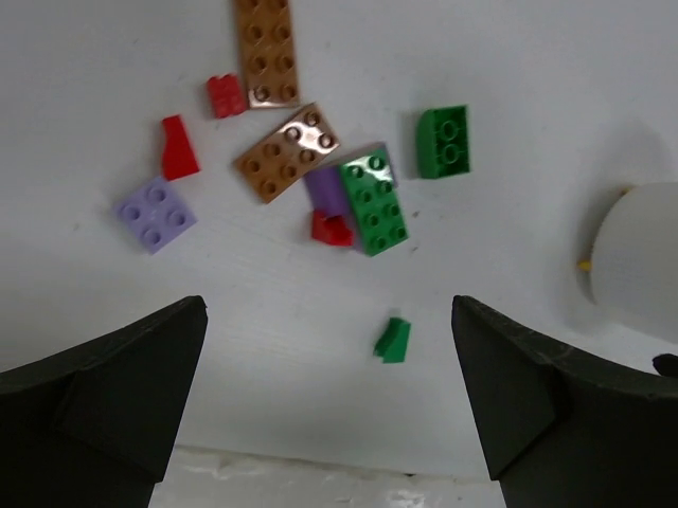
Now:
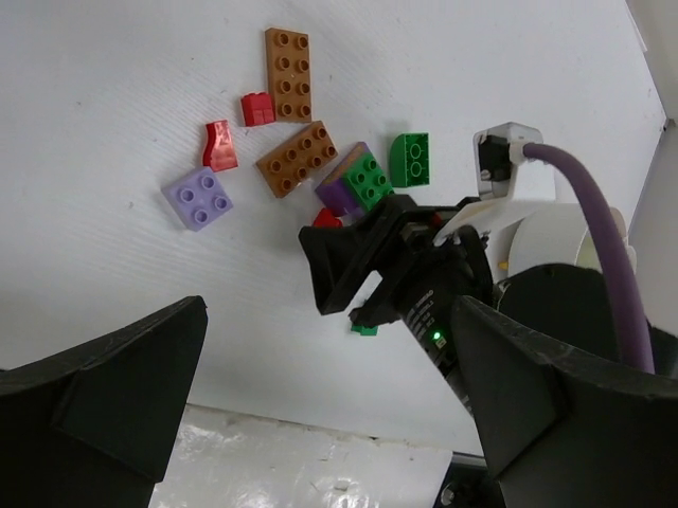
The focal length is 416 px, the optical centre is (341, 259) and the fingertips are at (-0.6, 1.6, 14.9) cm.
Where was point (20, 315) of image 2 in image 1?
out of view
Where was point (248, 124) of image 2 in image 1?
[217, 115]
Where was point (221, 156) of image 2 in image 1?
[178, 160]
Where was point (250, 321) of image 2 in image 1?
[239, 351]
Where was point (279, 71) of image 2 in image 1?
[249, 44]
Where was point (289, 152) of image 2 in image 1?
[271, 147]
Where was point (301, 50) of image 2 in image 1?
[278, 12]
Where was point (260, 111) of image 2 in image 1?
[224, 99]
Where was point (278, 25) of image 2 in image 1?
out of view
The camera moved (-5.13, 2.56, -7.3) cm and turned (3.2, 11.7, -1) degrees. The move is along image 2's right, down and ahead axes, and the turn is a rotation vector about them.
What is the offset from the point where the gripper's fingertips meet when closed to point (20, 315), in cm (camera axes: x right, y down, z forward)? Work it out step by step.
Same point in image 1: out of view, so can't triangulate
Depth by eye ≈ 23.6 cm
Right of the camera ≈ -18.5 cm
Down from the camera ≈ 3.2 cm
Offset = (right, down, depth) - fingertips = (-18.5, 3.2, 23.6) - (-0.6, 1.6, 14.9) = (-17.9, 1.6, 8.7) cm
Between the fingers? no
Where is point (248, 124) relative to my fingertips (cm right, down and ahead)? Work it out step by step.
Same point in image 1: (217, 115)
Lens distortion: small
Without the rotation = (217, 115) rotated by (-3.2, -11.7, 1) degrees = (123, 126)
Shift in x = 123 - 248 = -125 px
Pixels from centre = 123 - 341 = -218 px
Depth = (focal length · move right - pixels from centre · move ahead) / shift = (416 · (-5.13) - (-218) · (-7.3)) / (-125) = (-2134.08 - 1591.4) / (-125) = -3725.48 / (-125) = 29.8 cm
Right of the camera = (x - centre x) · depth / focal length = (248 - 341) · 29.8 / 416 = -6.7 cm
Down from the camera = (y - centre y) · depth / focal length = (124 - 259) · 29.8 / 416 = -9.7 cm
Offset = (right, down, depth) - fingertips = (-6.7, -9.7, 29.8) - (-0.6, 1.6, 14.9) = (-6.1, -11.3, 14.9) cm
Between the fingers? no
